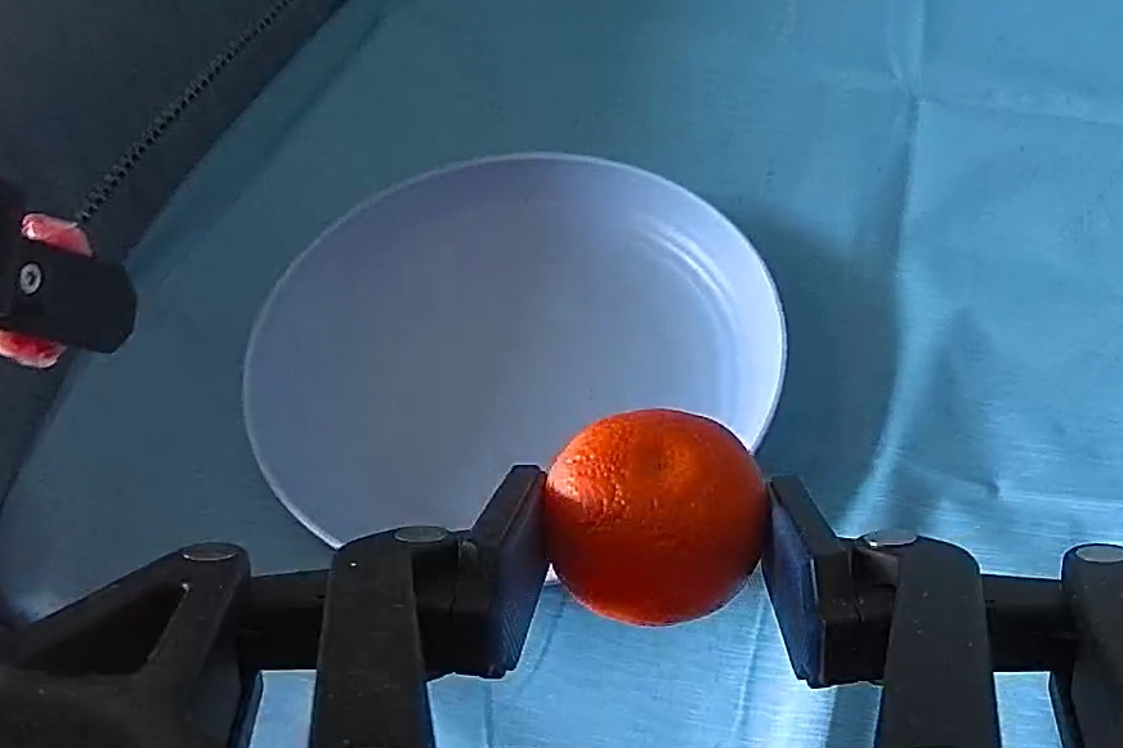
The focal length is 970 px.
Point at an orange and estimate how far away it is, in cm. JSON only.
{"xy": [654, 500], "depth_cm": 12.6}
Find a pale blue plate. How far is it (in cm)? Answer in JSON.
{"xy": [505, 303], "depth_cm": 37.1}
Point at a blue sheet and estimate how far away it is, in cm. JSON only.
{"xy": [990, 169], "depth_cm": 41.9}
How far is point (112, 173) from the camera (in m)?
0.38
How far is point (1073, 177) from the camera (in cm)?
41.3
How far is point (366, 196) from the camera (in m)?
0.41
